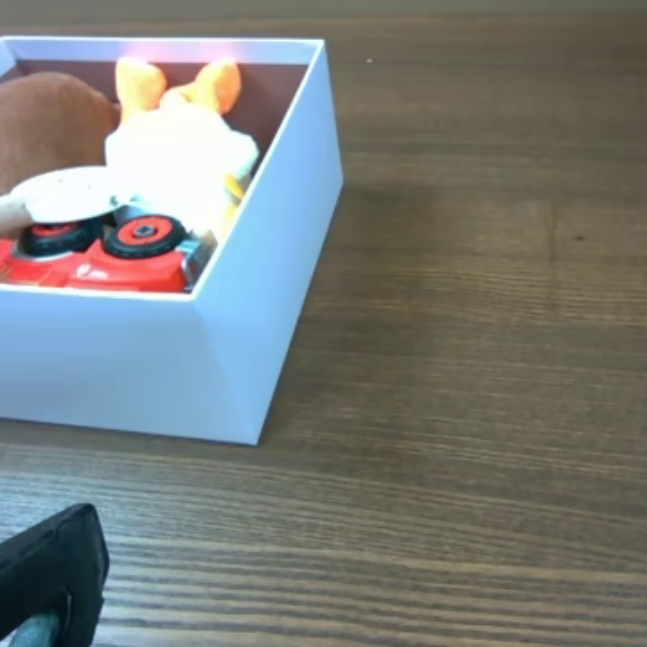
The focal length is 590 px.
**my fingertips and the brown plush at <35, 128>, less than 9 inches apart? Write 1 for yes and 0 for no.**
0

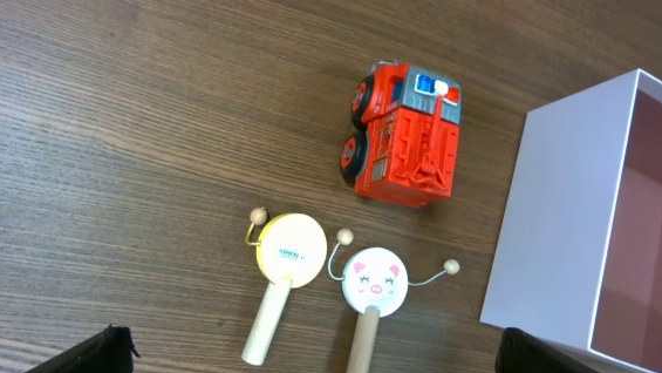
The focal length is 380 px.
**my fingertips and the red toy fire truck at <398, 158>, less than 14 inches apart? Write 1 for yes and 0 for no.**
1

